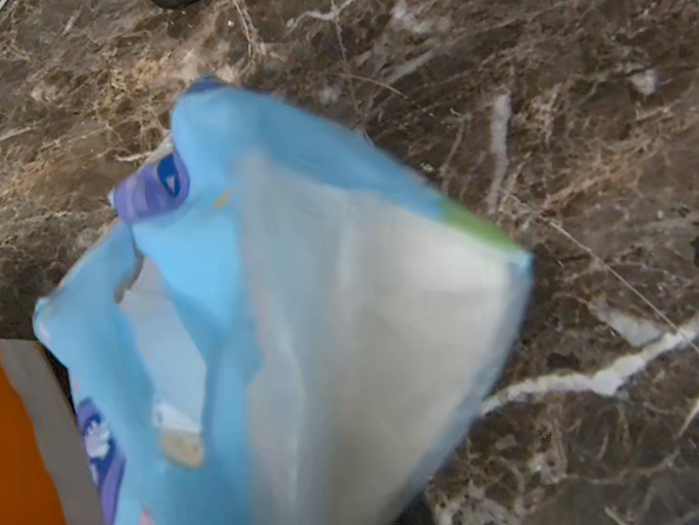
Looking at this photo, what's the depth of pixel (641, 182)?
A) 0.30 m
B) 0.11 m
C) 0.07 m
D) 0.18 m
D)
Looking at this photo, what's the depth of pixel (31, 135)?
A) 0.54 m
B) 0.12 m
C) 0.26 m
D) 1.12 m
C)
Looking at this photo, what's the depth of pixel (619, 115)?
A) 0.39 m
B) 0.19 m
B)
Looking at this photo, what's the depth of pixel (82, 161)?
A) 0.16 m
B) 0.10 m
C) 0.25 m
C)
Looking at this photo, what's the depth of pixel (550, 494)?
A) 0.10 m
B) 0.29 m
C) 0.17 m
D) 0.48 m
C)
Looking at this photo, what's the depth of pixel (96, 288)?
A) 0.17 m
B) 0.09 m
A)
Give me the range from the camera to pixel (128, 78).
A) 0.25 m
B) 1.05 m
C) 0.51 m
A)
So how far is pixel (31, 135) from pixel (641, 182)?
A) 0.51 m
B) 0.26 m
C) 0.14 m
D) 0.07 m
B)
